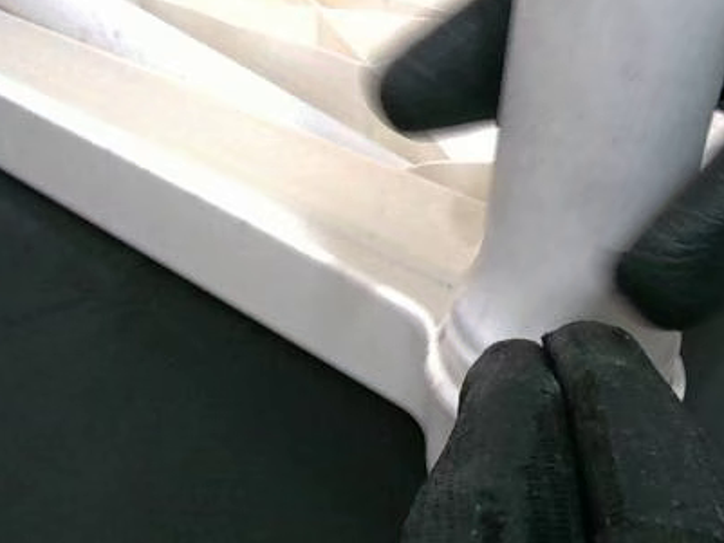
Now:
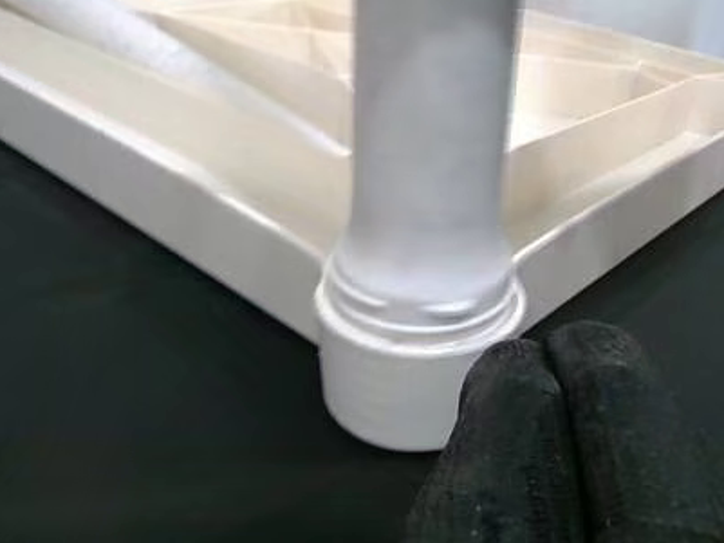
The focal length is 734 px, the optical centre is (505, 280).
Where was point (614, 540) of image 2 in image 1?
on the gripper
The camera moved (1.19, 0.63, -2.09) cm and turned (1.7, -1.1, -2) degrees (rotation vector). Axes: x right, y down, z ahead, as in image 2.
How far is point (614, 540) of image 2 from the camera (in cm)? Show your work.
Same point in image 1: it moves with the camera, so can't triangulate
Depth by eye ≈ 6.0 cm
